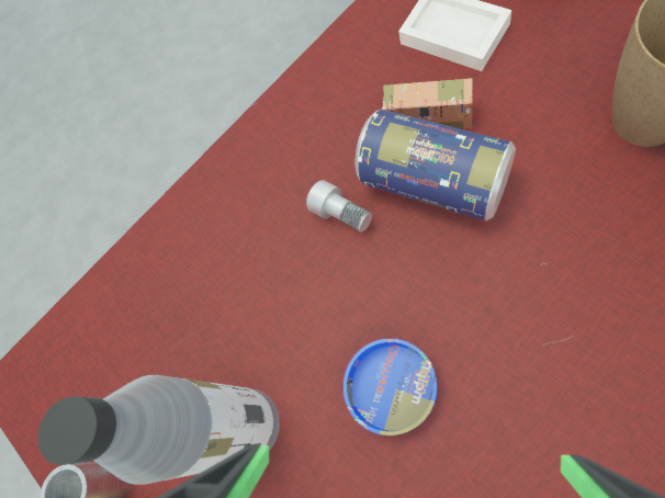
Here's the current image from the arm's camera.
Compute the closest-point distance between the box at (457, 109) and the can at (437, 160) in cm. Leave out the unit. 0.6
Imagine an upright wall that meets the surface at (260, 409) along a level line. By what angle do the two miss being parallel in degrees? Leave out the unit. 0
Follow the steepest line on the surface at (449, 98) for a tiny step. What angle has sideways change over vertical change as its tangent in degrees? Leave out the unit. 89
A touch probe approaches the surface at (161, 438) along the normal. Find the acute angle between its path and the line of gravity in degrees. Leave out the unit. 65
